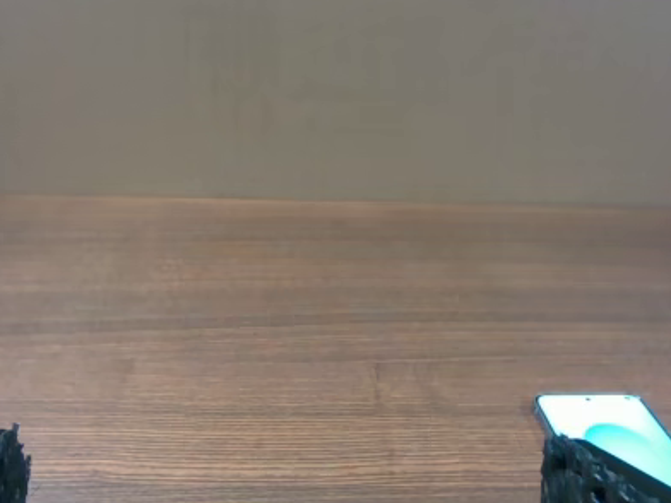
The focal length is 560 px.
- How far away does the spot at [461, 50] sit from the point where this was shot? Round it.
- 58 centimeters
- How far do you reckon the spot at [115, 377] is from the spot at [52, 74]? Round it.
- 36 centimeters
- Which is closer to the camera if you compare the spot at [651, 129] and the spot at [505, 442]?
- the spot at [505, 442]
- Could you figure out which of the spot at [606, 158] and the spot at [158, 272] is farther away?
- the spot at [606, 158]
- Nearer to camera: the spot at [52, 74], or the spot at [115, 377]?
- the spot at [115, 377]
